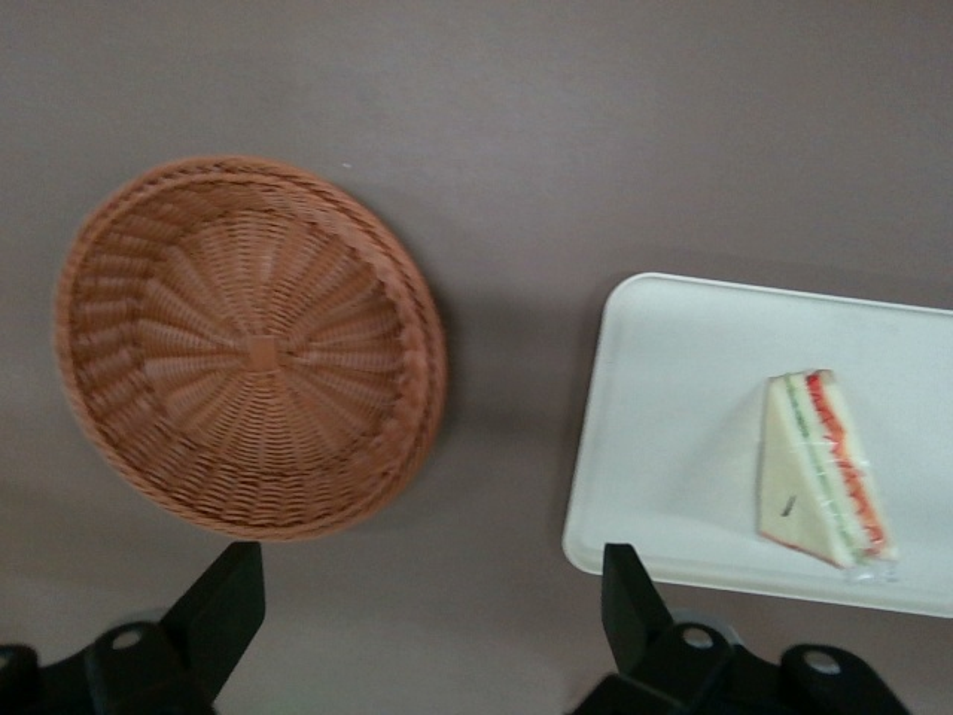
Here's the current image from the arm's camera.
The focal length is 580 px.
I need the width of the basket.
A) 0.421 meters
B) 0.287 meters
B
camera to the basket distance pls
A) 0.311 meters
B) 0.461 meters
B
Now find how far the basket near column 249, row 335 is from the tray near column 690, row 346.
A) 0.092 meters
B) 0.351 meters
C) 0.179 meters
B
